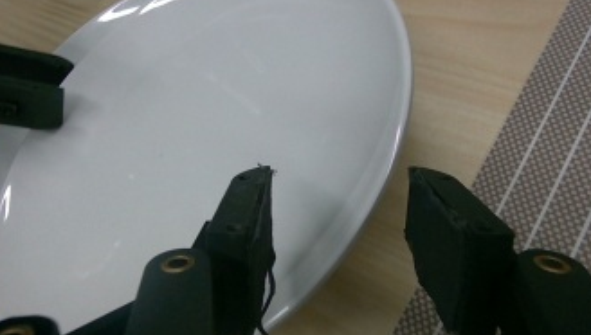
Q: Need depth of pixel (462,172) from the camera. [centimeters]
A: 14.9cm
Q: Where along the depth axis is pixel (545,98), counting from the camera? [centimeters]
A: 15.1cm
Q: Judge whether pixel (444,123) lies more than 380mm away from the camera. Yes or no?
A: no
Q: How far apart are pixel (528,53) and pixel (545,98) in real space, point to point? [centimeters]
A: 2.4cm
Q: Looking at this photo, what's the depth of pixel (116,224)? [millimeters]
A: 177mm
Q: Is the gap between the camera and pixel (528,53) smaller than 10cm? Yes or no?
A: no
